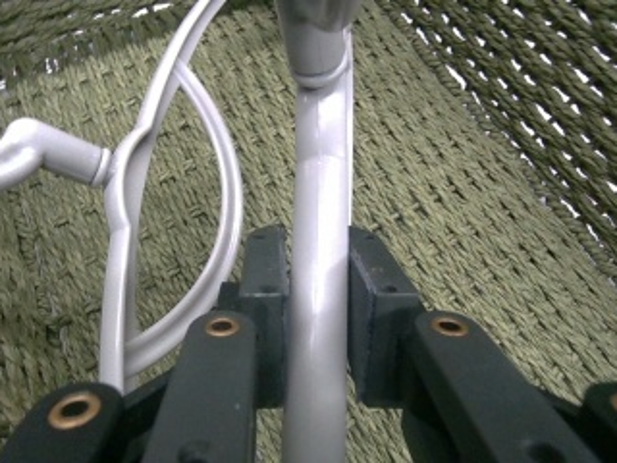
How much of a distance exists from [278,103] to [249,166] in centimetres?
4.4

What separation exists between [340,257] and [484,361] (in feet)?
0.125

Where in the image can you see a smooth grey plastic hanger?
[321,193]

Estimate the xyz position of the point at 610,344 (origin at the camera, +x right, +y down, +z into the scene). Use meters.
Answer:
(0.136, 0.051, 0.199)

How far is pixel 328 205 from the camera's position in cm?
9.7

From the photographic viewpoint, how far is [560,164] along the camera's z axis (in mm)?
219

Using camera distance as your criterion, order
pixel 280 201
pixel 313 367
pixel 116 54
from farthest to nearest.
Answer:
1. pixel 116 54
2. pixel 280 201
3. pixel 313 367

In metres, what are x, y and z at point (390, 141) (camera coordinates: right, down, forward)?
(0.044, -0.049, 0.231)

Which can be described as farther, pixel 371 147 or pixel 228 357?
pixel 371 147

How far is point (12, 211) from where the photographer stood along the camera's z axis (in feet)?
0.624

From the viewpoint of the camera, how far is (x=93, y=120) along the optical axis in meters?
0.217

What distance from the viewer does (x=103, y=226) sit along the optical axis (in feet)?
0.642

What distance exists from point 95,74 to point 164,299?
0.140m

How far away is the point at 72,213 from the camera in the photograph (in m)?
0.196

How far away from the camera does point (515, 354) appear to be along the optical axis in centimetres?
19.3

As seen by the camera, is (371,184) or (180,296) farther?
(371,184)

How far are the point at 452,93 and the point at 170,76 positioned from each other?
0.163 metres

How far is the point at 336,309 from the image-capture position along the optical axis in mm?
90
